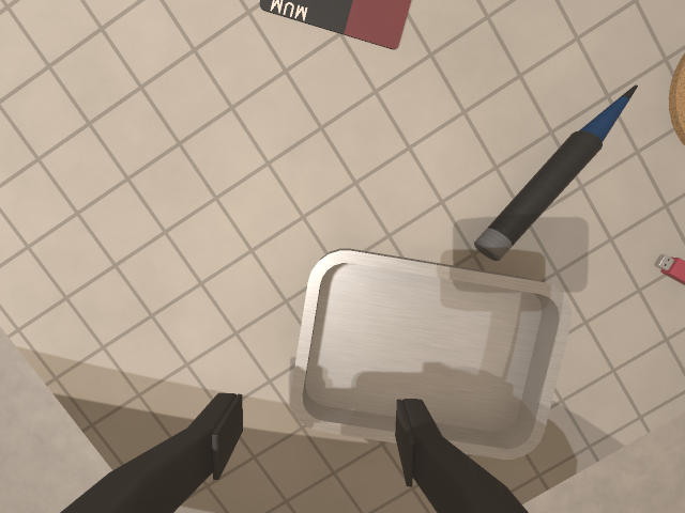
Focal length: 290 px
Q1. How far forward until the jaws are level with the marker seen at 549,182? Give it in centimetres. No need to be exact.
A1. 5

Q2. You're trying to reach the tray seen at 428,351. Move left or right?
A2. right

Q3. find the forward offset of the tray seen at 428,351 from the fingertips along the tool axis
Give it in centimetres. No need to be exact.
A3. 6

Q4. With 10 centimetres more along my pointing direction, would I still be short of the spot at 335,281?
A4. No

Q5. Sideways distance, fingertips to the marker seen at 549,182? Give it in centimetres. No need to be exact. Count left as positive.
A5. -13

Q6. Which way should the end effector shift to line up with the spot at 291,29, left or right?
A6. left

